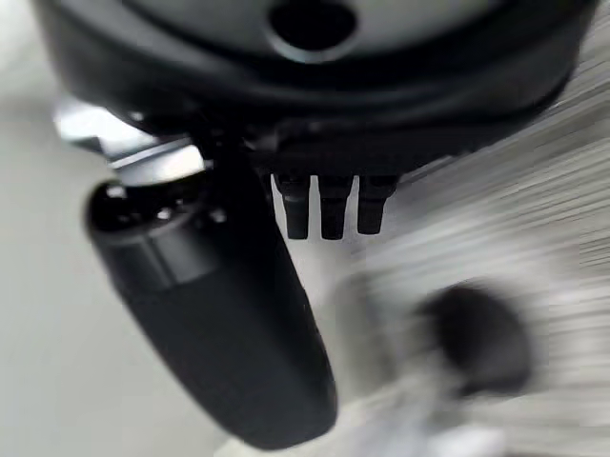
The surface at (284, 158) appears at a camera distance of 3.2 in.
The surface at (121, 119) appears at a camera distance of 2.9 in.
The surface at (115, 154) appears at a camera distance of 3.0 in.
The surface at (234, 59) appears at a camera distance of 2.4 in.
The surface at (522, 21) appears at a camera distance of 2.6 in.
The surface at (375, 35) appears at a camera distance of 2.6 in.
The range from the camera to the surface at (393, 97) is 2.8 in.
